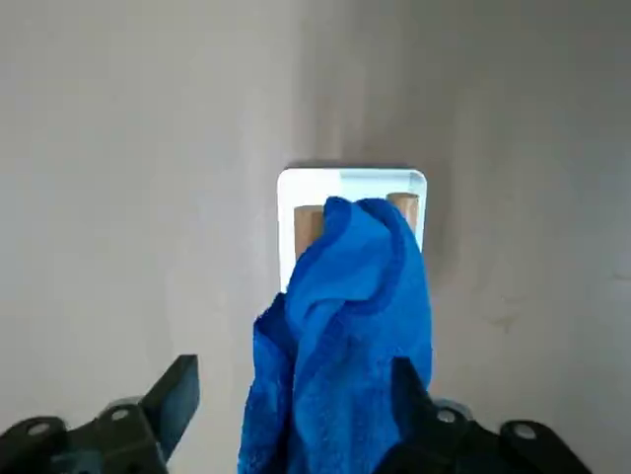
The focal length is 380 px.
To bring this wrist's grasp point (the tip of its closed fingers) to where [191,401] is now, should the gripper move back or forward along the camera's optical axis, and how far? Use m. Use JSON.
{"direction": "back", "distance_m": 0.019}

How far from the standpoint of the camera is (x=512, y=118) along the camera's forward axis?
26.7 centimetres

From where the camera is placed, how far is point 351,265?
151 millimetres

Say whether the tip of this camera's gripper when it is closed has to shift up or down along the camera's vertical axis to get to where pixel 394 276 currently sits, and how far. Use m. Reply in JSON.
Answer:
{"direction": "up", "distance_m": 0.037}

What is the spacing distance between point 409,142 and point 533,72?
0.093 m

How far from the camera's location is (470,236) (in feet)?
0.961

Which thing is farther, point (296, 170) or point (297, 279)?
point (296, 170)

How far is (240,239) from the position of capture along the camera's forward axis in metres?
0.311

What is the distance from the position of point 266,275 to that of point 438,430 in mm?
237

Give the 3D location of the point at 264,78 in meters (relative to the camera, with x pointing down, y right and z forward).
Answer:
(-0.118, -0.038, 0.275)

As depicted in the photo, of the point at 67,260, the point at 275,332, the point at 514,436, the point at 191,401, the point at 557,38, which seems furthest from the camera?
the point at 67,260

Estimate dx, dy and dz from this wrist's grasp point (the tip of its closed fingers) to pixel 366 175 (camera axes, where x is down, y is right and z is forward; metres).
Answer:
(-0.100, 0.045, 0.128)

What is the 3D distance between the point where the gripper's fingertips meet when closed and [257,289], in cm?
17.2

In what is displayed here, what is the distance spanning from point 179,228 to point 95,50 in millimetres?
144

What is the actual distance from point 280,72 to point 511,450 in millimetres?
260

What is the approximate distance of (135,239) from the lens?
1.050ft

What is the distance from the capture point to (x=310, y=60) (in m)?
0.269

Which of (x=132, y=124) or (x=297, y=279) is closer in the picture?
(x=297, y=279)

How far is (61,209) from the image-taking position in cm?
31.9

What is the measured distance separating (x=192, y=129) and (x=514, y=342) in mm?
308

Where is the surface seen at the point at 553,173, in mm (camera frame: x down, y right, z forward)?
(-50, 171, 274)

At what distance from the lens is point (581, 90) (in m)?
0.258

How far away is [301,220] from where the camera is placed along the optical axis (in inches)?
7.36

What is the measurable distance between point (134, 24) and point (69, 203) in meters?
0.152

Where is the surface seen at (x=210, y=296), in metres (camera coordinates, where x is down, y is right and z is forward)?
(0.047, -0.092, 0.329)

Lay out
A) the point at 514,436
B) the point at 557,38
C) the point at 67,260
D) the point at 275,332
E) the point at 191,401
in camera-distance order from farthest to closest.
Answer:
the point at 67,260 > the point at 557,38 > the point at 275,332 > the point at 191,401 > the point at 514,436

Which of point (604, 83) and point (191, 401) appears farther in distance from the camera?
point (604, 83)
